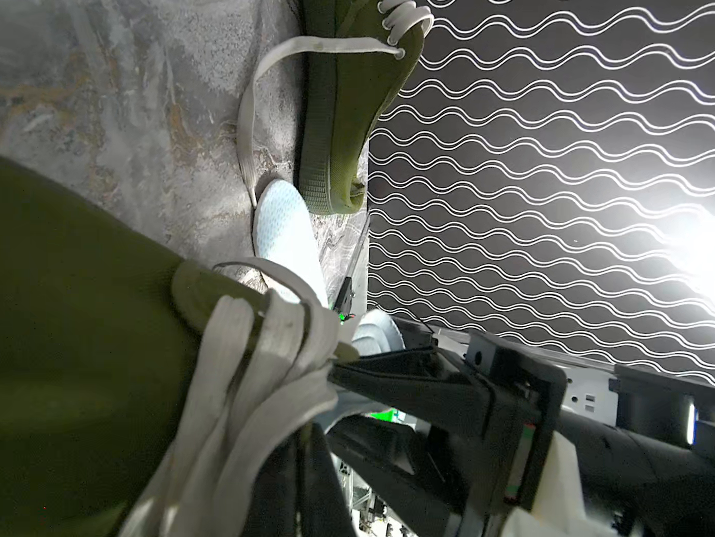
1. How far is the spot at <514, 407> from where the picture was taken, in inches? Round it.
7 in.
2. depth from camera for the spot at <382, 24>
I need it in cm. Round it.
25 cm.
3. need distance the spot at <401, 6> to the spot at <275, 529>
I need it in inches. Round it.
12 in.
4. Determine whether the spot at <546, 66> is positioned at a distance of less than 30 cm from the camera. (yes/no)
No.
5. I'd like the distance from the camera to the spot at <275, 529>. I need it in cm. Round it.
6 cm.
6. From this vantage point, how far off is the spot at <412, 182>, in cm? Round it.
70 cm.
